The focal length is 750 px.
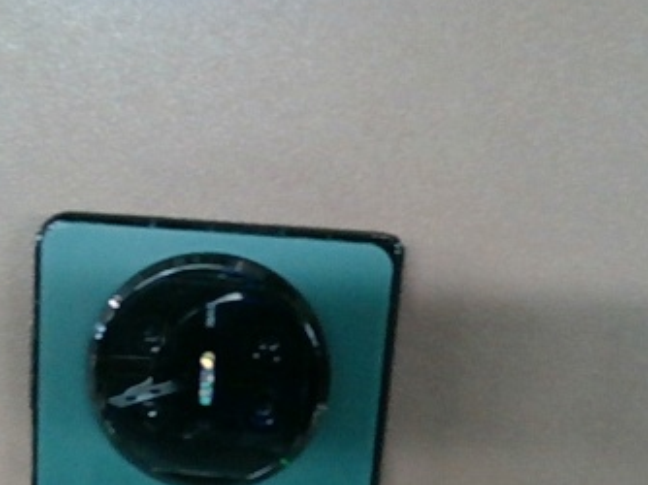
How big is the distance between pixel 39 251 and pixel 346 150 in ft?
0.208

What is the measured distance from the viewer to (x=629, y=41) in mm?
156

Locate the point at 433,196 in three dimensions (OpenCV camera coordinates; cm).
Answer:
(2.2, -0.9, 15.6)

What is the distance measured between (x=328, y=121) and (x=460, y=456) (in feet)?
0.249

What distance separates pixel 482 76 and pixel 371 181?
1.15 inches

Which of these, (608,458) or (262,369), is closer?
(262,369)

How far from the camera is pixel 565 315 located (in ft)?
0.523

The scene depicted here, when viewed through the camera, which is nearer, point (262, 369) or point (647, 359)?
point (262, 369)

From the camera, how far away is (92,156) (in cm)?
15.0

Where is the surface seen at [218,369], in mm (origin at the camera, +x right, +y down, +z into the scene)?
(-20, 24, 140)

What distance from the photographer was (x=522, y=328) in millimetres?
159

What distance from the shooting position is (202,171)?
0.499 ft

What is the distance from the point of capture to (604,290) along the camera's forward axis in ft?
0.523

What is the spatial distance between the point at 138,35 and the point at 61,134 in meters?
0.025

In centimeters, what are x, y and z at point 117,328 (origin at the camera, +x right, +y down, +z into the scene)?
(-3.9, 1.6, 13.9)

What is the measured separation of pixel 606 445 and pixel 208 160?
10.3 cm

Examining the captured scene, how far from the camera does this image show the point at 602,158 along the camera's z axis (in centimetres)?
15.7

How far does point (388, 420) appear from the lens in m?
0.159

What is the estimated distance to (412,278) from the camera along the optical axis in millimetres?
157

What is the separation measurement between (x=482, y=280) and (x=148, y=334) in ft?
0.225
